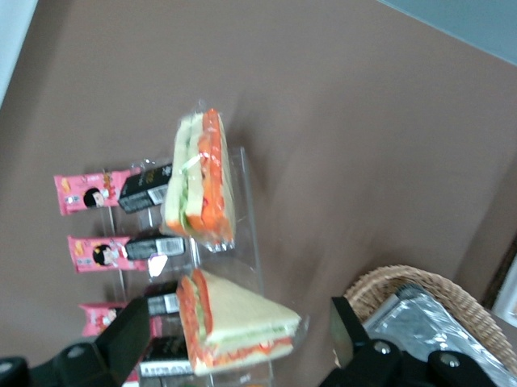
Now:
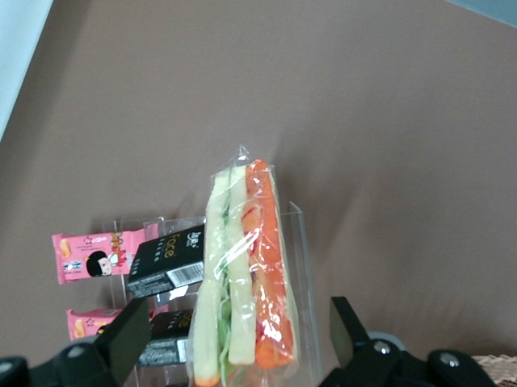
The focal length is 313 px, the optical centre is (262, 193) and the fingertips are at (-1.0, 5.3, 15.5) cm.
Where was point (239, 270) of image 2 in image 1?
[194, 171]
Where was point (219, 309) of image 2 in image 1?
[180, 190]
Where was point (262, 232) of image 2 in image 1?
[210, 151]
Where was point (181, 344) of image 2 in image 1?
[158, 242]
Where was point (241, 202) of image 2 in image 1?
[198, 134]
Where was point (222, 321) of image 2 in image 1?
[182, 196]
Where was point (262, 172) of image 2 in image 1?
[214, 116]
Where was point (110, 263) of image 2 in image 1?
[102, 197]
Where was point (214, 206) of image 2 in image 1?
[180, 137]
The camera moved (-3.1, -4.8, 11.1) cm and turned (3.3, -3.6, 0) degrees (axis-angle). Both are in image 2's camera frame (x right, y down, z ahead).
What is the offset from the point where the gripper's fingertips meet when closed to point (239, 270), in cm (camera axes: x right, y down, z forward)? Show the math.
Same point in image 1: (194, 171)
Lens distortion: small
With the camera's turn undone = (194, 171) rotated by (-3.3, 3.6, 0) degrees = (214, 189)
Shift in y = 189 - 270 = -81 px
Pixels from centre = 189 - 193 = -4 px
Depth = (focal length * move down - pixels from centre * move ahead) / shift = (313 * (-4.8) - (-4) * 11.1) / (-81) = (-1502.4 - (-44.4)) / (-81) = -1458 / (-81) = 18.0 cm
Right of the camera = (x - centre x) * depth / focal length = (239 - 262) * 18.0 / 313 = -1.3 cm
Down from the camera = (y - centre y) * depth / focal length = (270 - 193) * 18.0 / 313 = 4.4 cm
From the fingertips = (right, down, depth) - fingertips = (-1.3, 4.4, 18.0) - (-1.0, 5.3, 15.5) = (-0.3, -0.9, 2.5) cm
If I closed now, would that point be between the fingertips? no
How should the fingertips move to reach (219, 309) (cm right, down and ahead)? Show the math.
Same point in image 1: (180, 190)
Lens distortion: small
With the camera's turn undone = (180, 190) rotated by (-3.3, 3.6, 0) degrees = (201, 208)
Shift in y = 208 - 309 = -101 px
Pixels from centre = 208 - 193 = 15 px
Depth = (focal length * move down - pixels from centre * move ahead) / shift = (313 * (-4.8) - 15 * 11.1) / (-101) = (-1502.4 - 166.5) / (-101) = -1668.9 / (-101) = 16.5 cm
Right of the camera = (x - centre x) * depth / focal length = (219 - 262) * 16.5 / 313 = -2.3 cm
Down from the camera = (y - centre y) * depth / focal length = (309 - 193) * 16.5 / 313 = 6.1 cm
From the fingertips = (right, down, depth) - fingertips = (-2.3, 6.1, 16.5) - (-1.0, 5.3, 15.5) = (-1.3, 0.8, 1.0) cm
If I closed now, would that point be between the fingertips? maybe
